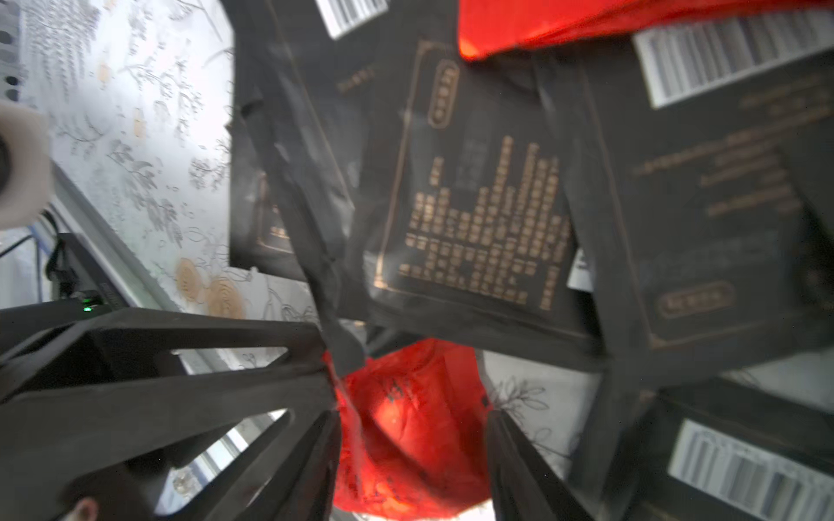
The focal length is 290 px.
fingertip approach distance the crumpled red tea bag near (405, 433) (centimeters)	0.5
